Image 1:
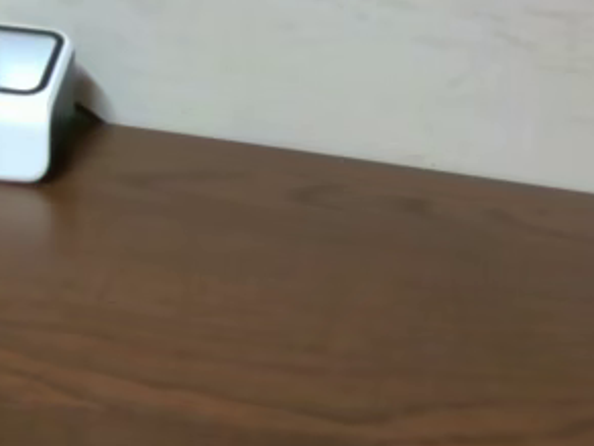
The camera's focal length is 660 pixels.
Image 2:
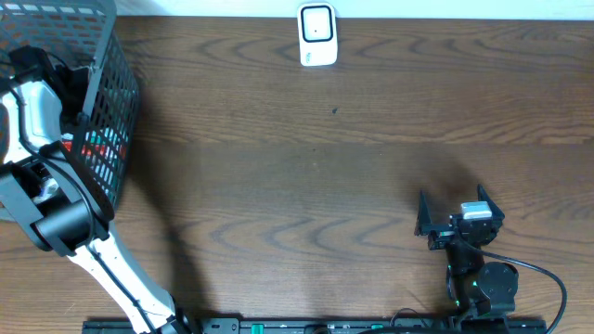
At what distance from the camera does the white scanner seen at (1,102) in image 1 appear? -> Close to 18.3 in.
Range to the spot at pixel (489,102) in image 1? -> 23.1 in.
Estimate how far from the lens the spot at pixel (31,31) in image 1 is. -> 20.8 in from the camera.
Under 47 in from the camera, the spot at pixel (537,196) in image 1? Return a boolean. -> True
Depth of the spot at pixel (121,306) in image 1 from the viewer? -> Its depth is about 15.0 in.
